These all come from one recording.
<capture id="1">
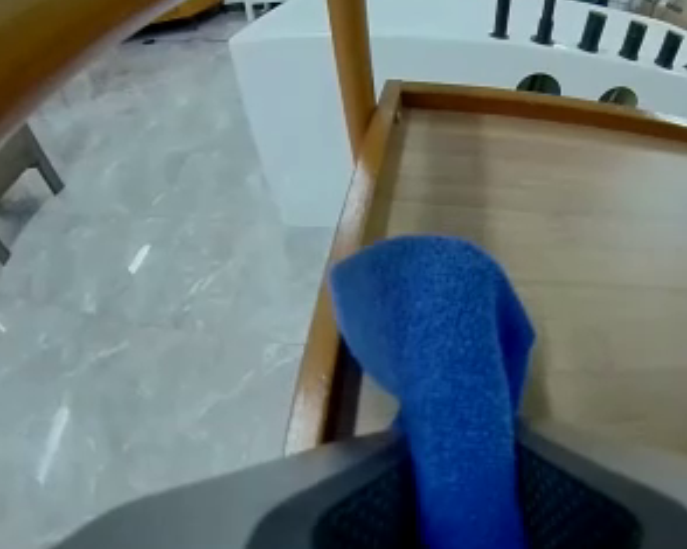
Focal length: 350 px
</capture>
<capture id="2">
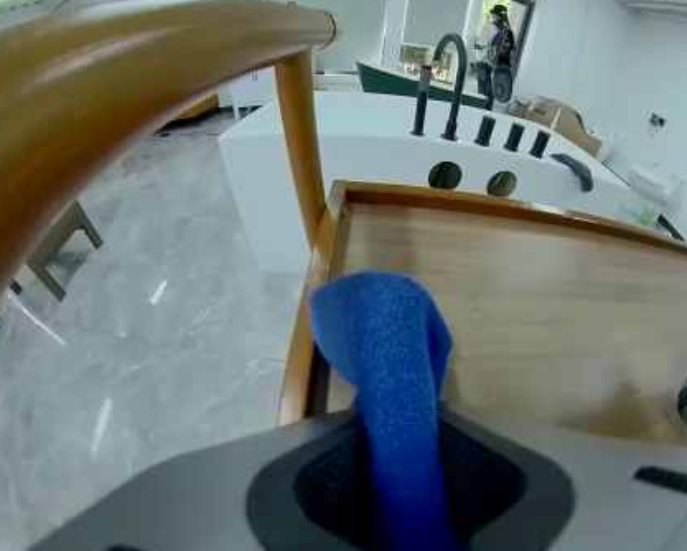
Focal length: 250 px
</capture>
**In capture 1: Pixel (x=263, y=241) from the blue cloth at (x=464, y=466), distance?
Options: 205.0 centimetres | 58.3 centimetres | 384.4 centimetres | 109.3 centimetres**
109.3 centimetres

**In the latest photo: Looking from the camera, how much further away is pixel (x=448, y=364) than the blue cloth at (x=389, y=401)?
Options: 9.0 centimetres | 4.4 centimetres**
4.4 centimetres

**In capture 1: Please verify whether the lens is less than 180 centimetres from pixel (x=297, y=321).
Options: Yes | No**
Yes

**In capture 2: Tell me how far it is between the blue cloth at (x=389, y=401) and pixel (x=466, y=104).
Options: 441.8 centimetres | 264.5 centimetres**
264.5 centimetres

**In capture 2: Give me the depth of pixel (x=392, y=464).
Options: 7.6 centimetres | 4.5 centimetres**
7.6 centimetres

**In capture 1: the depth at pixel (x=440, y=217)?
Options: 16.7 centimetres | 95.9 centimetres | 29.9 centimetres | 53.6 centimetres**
16.7 centimetres

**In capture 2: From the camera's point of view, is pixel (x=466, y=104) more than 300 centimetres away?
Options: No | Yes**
No

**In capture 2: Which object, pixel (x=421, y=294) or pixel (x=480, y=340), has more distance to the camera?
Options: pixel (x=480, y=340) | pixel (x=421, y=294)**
pixel (x=480, y=340)

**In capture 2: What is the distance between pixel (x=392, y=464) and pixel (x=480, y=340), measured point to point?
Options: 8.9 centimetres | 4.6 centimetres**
8.9 centimetres

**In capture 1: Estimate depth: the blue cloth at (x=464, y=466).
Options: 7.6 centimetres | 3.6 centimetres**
7.6 centimetres

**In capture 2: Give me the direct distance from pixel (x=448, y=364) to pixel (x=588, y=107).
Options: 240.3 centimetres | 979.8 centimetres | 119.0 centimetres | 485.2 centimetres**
485.2 centimetres

